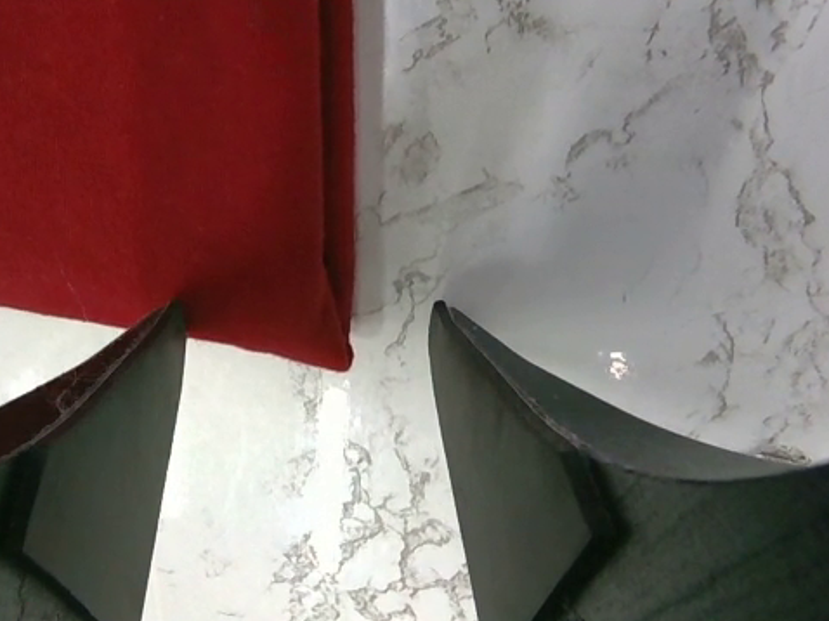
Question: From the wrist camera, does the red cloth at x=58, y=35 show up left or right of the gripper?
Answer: Left

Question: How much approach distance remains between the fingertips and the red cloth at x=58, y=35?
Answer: 4.3 cm

